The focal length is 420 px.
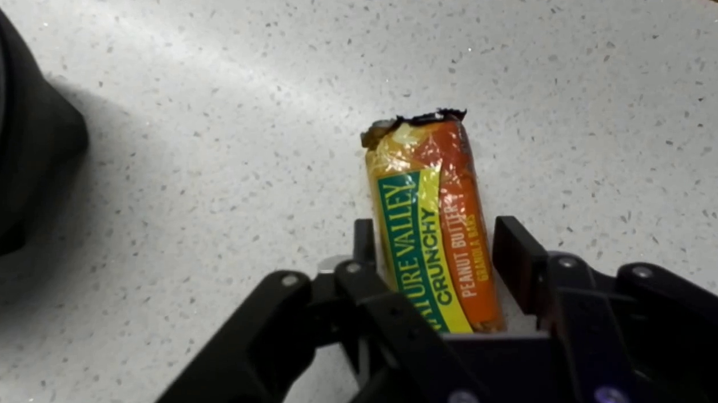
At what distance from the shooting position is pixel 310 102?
0.191 m

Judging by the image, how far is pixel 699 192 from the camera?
0.604 ft

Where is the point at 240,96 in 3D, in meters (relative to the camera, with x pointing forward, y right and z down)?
(0.191, -0.054, -0.048)

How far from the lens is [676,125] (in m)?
0.188

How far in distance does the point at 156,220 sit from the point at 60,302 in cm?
5.2

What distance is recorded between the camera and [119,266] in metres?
0.181

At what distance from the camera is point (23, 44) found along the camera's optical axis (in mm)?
143

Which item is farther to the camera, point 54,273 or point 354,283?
point 54,273

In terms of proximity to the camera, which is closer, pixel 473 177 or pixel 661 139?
pixel 473 177

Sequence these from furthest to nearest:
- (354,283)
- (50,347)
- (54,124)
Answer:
1. (50,347)
2. (54,124)
3. (354,283)

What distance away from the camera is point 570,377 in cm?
7.7

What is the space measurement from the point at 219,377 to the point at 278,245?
0.325 ft

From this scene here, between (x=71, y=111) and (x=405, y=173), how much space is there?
0.145m

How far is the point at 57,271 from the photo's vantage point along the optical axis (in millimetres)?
181

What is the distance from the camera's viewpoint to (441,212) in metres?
0.158

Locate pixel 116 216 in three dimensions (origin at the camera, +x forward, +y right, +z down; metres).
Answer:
(0.184, -0.107, 0.007)

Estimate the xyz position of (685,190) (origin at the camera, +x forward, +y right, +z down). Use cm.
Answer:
(18.4, 14.3, -0.5)

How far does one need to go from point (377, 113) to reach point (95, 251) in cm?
13.7

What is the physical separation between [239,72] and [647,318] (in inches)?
7.07

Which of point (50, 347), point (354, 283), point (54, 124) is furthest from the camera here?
point (50, 347)

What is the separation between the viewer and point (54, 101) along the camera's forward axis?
0.165 metres

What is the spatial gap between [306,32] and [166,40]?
0.065m

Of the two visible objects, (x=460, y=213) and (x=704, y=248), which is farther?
(x=704, y=248)
